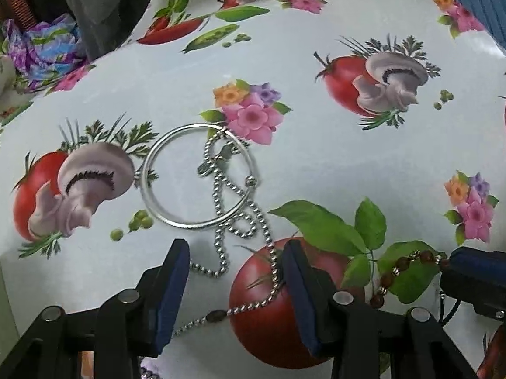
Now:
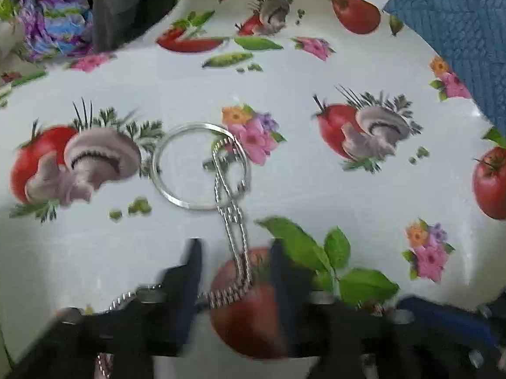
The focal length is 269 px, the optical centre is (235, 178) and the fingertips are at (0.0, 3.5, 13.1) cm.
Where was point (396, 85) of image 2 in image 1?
[402, 27]
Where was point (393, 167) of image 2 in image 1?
[418, 116]
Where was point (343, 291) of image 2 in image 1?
[383, 273]
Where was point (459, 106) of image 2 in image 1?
[473, 41]
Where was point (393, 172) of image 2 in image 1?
[419, 122]
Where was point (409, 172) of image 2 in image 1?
[436, 120]
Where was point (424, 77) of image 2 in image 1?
[430, 14]
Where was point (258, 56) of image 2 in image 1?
[243, 25]
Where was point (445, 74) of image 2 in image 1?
[452, 7]
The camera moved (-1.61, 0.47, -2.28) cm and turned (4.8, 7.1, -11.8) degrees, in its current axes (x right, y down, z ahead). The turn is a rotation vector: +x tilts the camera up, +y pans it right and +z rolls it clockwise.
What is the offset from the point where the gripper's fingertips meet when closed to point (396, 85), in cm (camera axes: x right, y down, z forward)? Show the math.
Match in image 1: (402, 27)
Lens distortion: too large to triangulate
Depth by eye ≈ 23.6 cm
Right of the camera ≈ 17.1 cm
Down from the camera ≈ -9.8 cm
Offset = (right, down, depth) - fingertips = (17.1, -9.8, 23.6) - (0.0, 3.5, 13.1) = (17.1, -13.3, 10.5) cm
Is that point where the fingertips would close? no
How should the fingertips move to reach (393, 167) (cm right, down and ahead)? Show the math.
Match in image 1: (418, 116)
Lens distortion: too large to triangulate
Depth by eye ≈ 20.5 cm
Right of the camera ≈ 13.7 cm
Down from the camera ≈ -1.0 cm
Offset = (right, down, depth) - fingertips = (13.7, -1.0, 20.5) - (0.0, 3.5, 13.1) = (13.7, -4.5, 7.4) cm
Is that point where the fingertips would close? no
